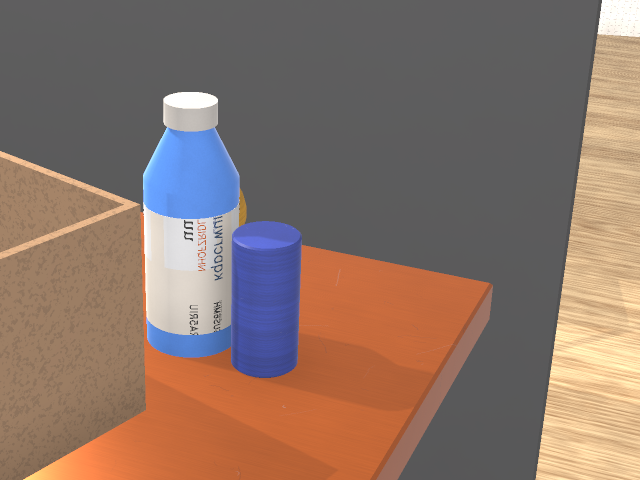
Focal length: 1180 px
From the lens, the cylinder near <265, 298> is about 646 mm away.
The surface at <489, 371> lies at roughly 1101 mm from the camera.
From the surface at <18, 195> to the cylinder near <265, 298> it is 144 mm.
The distance of the bottle near <189, 231> from the surface at <53, 220> is about 75 mm.
Between the surface at <16, 210> and the surface at <298, 378>, the distance is 182 mm.
The estimated depth of the bottle near <189, 231> from the camera is 652 mm.
